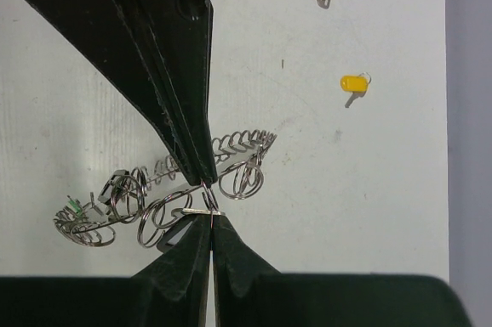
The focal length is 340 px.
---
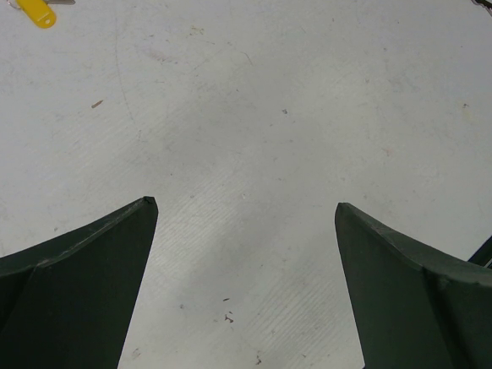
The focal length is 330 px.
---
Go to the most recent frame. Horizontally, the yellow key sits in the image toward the left.
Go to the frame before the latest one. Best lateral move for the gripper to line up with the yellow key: right.
